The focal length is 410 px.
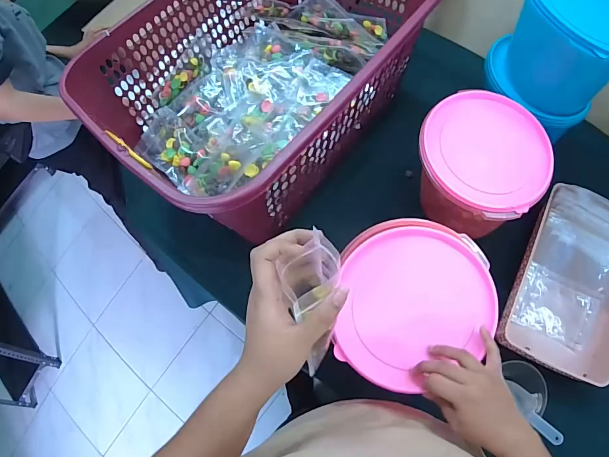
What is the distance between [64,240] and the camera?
1795 mm

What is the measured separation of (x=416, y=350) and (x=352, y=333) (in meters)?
0.080

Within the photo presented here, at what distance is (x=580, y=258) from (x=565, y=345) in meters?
0.161

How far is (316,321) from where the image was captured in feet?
1.048

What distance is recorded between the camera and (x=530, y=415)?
1.673ft

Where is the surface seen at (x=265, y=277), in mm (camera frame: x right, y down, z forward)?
(-32, 40, 330)

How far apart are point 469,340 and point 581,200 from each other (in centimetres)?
38.1

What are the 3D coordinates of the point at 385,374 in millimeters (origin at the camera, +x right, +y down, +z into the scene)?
(93, 173, 448)

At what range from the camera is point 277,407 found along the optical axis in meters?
1.340

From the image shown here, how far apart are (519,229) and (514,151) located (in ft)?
0.779

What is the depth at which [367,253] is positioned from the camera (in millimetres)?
497

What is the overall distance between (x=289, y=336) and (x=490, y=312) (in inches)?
10.73

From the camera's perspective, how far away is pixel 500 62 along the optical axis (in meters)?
0.605

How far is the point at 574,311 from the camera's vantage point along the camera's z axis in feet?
1.963

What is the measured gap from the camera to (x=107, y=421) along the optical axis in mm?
1388

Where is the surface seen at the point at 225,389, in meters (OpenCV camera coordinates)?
(-0.073, 0.143, 0.337)

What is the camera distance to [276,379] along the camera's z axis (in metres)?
0.335

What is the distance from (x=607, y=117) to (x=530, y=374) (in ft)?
2.168
